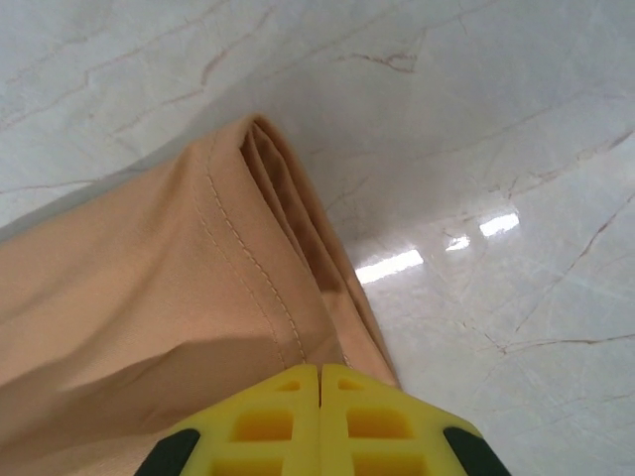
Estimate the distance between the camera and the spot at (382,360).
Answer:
The spot at (382,360) sits about 13.7 centimeters away.
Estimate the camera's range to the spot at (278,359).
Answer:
Its depth is about 12.4 centimeters.
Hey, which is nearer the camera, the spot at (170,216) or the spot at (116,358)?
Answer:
Closer: the spot at (170,216)
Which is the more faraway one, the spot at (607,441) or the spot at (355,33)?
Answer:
The spot at (607,441) lies farther out.
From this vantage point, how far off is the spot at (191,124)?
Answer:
The spot at (191,124) sits about 11.4 centimeters away.
